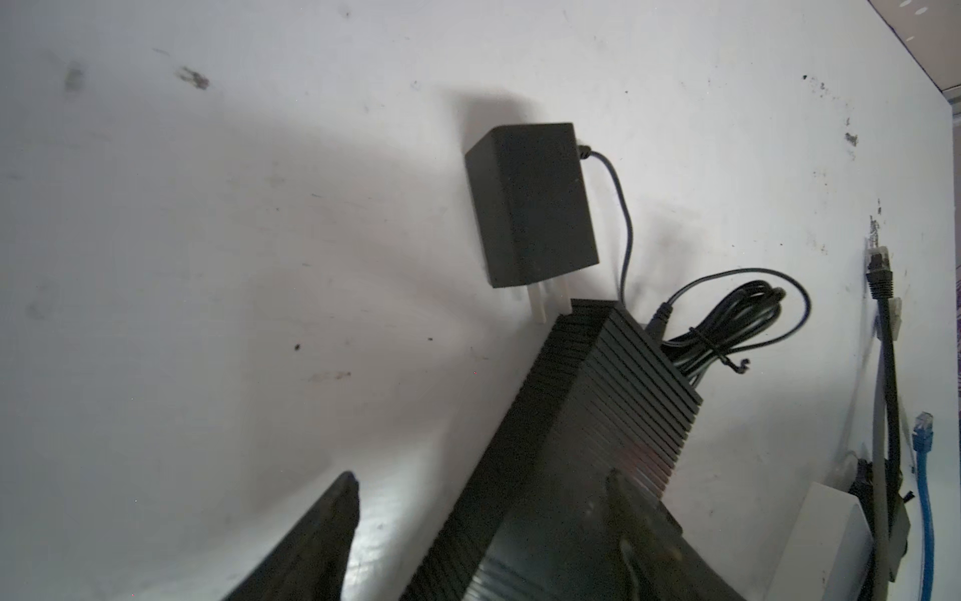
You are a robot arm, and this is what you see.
Prompt: Estimate the left/right move needed to align the gripper with the black power adapter.
Response: 1.9cm to the right

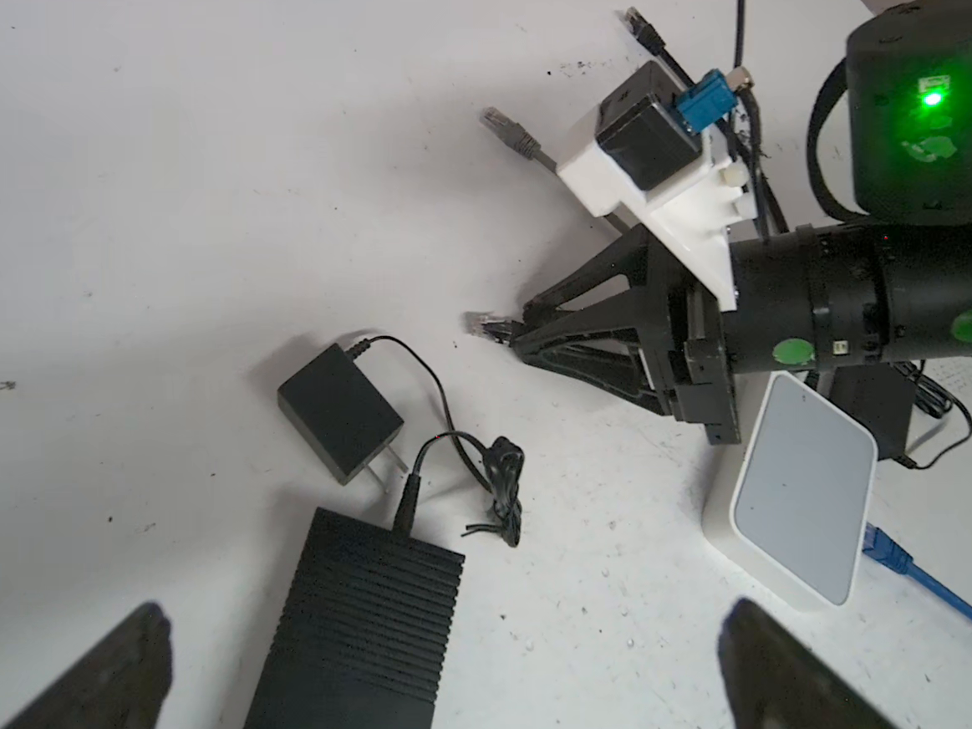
Prompt: Estimate the left/right move needed to align the gripper with the power adapter.
Response: 4.4cm to the left

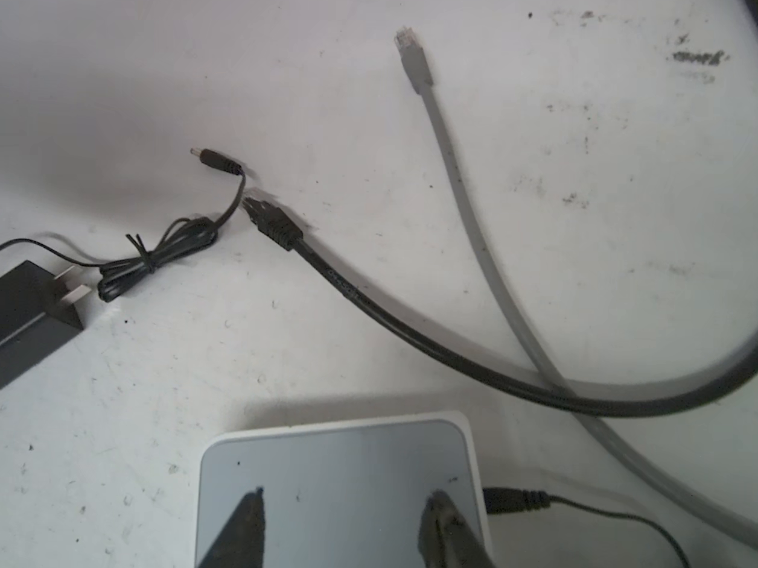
Prompt: Estimate the left/right move needed to align the gripper with the thin black power plug at (513,500).
Response: 6.4cm to the right

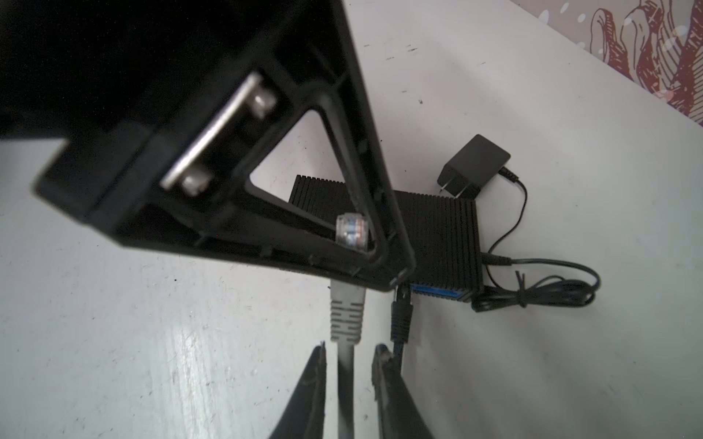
Prompt: Estimate the left/right move needed to align the gripper with the switch at (438,228).
Response: 6.5cm to the right

